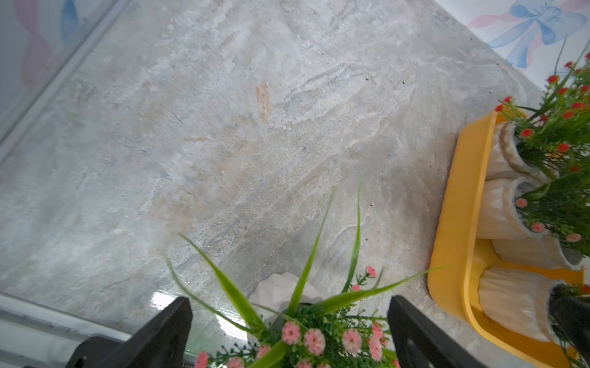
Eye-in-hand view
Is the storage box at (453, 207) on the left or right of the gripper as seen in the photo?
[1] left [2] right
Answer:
[2] right
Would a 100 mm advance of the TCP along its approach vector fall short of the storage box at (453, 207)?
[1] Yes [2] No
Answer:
[1] Yes
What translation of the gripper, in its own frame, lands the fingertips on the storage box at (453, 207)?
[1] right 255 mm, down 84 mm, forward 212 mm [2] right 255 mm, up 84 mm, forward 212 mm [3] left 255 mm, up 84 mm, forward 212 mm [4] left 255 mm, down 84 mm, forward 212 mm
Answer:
[1] right 255 mm, down 84 mm, forward 212 mm
